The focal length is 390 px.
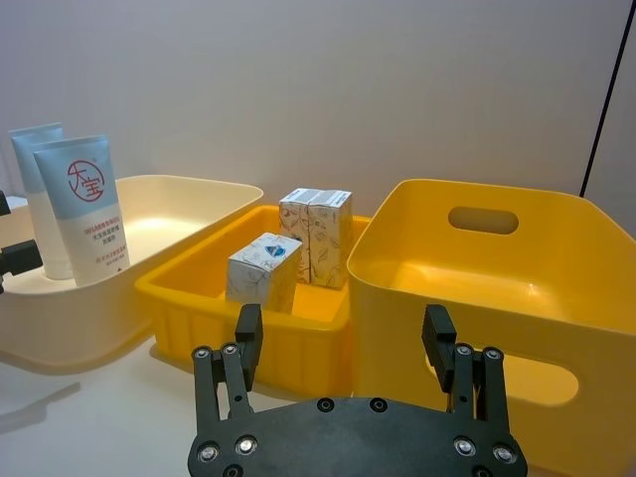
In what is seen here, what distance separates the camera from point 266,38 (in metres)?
0.50

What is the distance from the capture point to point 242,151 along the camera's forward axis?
22.49 inches

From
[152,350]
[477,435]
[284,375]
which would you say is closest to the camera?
[477,435]

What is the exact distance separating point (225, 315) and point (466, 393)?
192mm

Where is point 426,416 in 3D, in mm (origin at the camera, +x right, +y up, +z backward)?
(32, -54, -117)

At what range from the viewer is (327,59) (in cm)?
48.3

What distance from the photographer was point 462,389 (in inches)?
5.26

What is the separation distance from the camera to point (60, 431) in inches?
10.70

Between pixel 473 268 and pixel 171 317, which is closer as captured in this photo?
pixel 171 317

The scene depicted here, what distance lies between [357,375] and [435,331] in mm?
135

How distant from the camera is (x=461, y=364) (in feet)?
0.47

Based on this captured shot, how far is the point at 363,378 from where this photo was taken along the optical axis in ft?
0.88

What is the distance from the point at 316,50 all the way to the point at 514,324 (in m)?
0.41

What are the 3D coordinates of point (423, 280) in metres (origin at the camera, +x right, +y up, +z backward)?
(0.128, -0.052, -0.480)

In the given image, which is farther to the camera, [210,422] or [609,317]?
[609,317]

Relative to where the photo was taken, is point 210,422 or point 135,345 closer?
point 210,422

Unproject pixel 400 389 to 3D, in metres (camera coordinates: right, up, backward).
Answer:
(0.053, -0.098, -0.254)

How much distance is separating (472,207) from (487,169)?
4.7 centimetres

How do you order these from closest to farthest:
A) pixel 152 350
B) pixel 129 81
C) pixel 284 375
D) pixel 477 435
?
pixel 477 435
pixel 284 375
pixel 152 350
pixel 129 81

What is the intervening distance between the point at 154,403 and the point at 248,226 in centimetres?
23.3

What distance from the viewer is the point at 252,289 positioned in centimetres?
28.6

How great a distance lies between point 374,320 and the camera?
0.24 meters

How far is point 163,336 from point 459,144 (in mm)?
381
